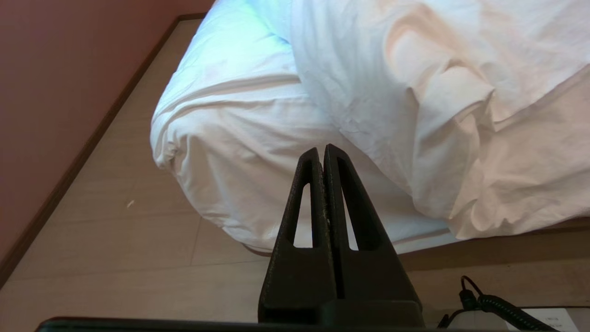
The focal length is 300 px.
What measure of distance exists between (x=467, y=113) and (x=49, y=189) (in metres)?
1.31

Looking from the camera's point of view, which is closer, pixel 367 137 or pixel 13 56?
pixel 367 137

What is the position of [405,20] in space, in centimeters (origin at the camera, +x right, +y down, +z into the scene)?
(9.6, -13.4, 26.8)

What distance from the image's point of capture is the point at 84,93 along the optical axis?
4.071 ft

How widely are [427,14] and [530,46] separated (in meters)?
0.12

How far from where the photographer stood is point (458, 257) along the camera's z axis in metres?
0.75

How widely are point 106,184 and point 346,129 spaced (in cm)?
109.5

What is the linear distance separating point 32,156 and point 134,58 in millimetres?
837

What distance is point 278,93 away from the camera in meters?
0.36

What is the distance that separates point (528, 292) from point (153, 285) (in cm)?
94.9

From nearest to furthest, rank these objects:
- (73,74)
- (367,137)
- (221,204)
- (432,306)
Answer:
1. (367,137)
2. (221,204)
3. (432,306)
4. (73,74)

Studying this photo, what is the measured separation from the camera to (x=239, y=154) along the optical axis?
0.42 m

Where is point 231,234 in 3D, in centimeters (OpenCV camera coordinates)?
(-12.2, 11.5, 55.0)

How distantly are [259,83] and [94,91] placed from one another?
1266 millimetres

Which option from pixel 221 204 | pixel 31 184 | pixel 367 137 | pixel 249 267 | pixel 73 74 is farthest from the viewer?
pixel 73 74

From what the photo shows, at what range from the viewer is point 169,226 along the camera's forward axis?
949 mm

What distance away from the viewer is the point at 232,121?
1.318ft

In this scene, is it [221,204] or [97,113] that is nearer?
[221,204]

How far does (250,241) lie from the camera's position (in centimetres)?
54.5

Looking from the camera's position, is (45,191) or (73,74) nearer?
(45,191)

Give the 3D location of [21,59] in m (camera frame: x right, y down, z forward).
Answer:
(-0.914, -0.368, 0.981)

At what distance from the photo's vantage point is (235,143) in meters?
0.41

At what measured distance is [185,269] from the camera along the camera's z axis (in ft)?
2.81
